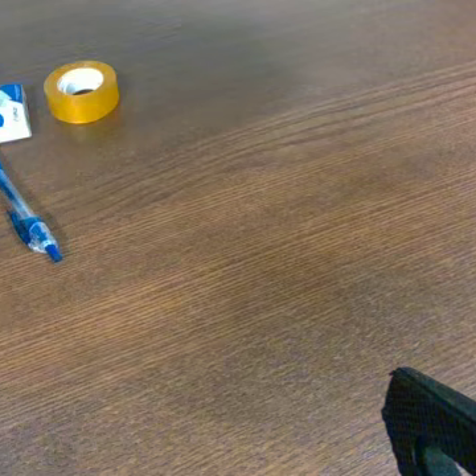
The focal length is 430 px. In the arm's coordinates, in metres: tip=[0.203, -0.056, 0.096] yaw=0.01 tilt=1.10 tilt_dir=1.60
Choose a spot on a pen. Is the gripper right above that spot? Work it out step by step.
Pen: at (32, 230)
Going straight down, the gripper lands at: (189, 471)
Gap right in the picture: about -0.093 m
Gap up in the picture: about 0.126 m
Picture right, in the arm's axes = (cos(yaw), sin(yaw)) = (cos(0.01), sin(0.01)) = (1.000, 0.010)
Picture up, in the arm's axes = (-sin(yaw), cos(yaw)) = (-0.010, 1.000)
Move = gap right * picture right + gap up * picture up = -0.093 * (1.000, 0.010) + 0.126 * (-0.010, 1.000) = (-0.094, 0.125) m
Goal = tip + move = (0.203, -0.056) + (-0.094, 0.125) = (0.109, 0.069) m
Distance to move = sqrt((-0.094)^2 + 0.125^2) = 0.156 m
Lined up (within 0.02 m)? 0.156 >= 0.02, so no
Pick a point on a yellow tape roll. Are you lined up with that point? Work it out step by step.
Yellow tape roll: at (79, 86)
Going straight down, the gripper lands at: (189, 471)
Gap right in the picture: about -0.082 m
Gap up in the picture: about 0.261 m
Picture right, in the arm's axes = (cos(yaw), sin(yaw)) = (cos(0.01), sin(0.01)) = (1.000, 0.010)
Picture up, in the arm's axes = (-sin(yaw), cos(yaw)) = (-0.010, 1.000)
Move = gap right * picture right + gap up * picture up = -0.082 * (1.000, 0.010) + 0.261 * (-0.010, 1.000) = (-0.085, 0.260) m
Goal = tip + move = (0.203, -0.056) + (-0.085, 0.260) = (0.118, 0.204) m
Distance to move = sqrt((-0.085)^2 + 0.260^2) = 0.274 m
Lined up (within 0.02 m)? 0.274 >= 0.02, so no
